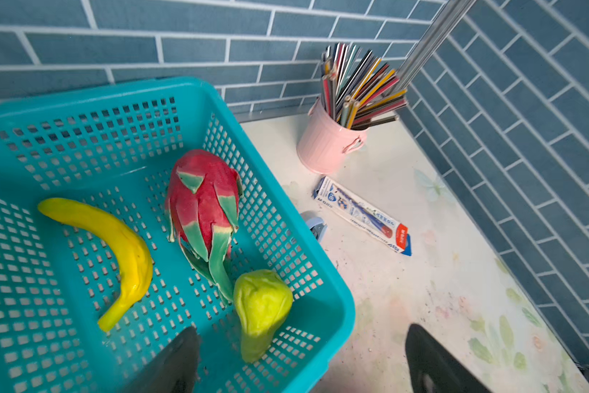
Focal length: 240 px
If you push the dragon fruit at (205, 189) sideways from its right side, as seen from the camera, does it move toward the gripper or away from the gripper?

Away from the gripper.

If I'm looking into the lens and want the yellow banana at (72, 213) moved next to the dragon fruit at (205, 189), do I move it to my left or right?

Left.

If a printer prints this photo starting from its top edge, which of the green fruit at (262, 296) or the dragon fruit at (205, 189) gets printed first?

The dragon fruit.

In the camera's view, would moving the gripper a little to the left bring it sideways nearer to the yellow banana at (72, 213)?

Yes.

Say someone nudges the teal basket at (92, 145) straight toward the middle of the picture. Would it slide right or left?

Right.

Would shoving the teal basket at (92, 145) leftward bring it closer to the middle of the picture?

No.

